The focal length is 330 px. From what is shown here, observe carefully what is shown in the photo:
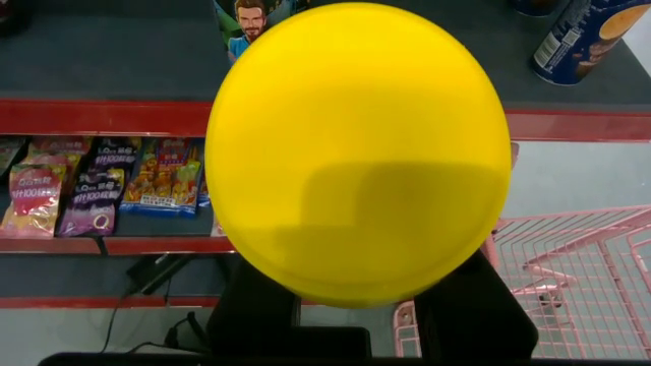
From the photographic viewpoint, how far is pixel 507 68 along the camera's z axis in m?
0.428

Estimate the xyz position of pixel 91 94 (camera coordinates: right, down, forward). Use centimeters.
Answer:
(-25.8, -10.1, 36.2)

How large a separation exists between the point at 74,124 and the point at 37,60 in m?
0.098

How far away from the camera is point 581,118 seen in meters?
0.412

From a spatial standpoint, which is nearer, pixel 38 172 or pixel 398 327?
pixel 38 172

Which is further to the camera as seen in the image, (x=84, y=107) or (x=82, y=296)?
(x=82, y=296)

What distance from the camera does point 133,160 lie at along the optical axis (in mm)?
788

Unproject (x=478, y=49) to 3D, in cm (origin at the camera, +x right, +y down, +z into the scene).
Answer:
(20.1, -18.3, 44.6)

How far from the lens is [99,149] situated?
2.642 ft

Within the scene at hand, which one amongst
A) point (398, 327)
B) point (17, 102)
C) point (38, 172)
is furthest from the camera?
point (398, 327)

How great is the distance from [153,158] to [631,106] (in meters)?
0.854

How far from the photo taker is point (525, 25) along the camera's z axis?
47.9cm

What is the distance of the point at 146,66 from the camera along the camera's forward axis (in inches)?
15.37

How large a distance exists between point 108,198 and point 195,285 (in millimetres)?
445

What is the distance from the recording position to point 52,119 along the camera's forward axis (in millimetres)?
367

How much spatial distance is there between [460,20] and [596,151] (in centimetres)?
150.3

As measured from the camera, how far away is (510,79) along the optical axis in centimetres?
41.7

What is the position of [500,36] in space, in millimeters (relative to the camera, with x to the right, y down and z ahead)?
(239, -208, 463)

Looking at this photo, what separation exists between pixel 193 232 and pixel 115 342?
24.86 inches

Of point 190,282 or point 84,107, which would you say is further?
point 190,282

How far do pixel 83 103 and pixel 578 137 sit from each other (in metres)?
0.591

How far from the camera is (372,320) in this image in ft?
3.670

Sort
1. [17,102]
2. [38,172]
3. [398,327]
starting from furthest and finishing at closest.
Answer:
[398,327]
[38,172]
[17,102]
